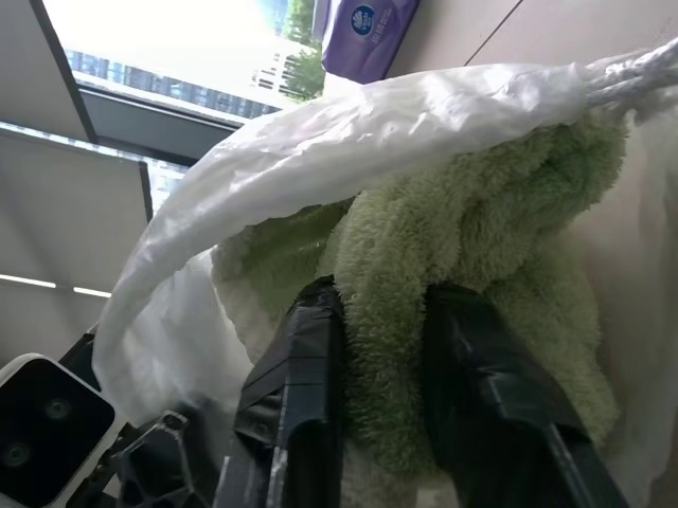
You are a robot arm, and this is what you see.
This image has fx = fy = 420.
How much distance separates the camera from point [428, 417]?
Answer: It's roughly 7.3 cm from the lens.
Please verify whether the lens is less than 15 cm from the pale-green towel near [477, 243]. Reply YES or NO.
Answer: YES.
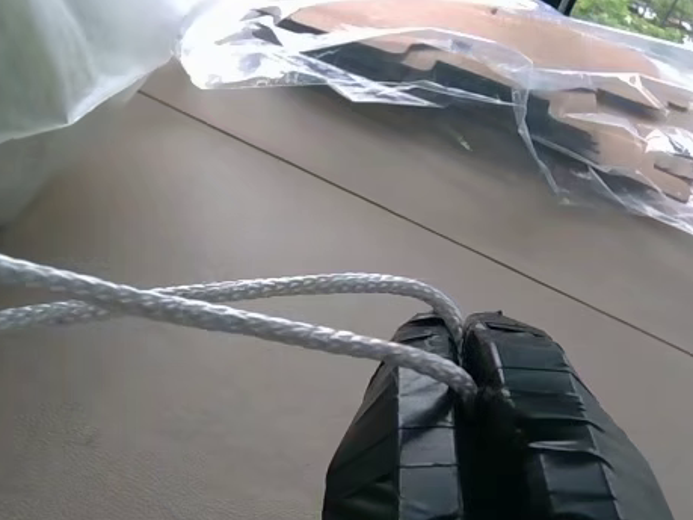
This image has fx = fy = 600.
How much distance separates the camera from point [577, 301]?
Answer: It's roughly 21.2 cm from the lens.
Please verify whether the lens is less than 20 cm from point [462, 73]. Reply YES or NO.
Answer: NO.
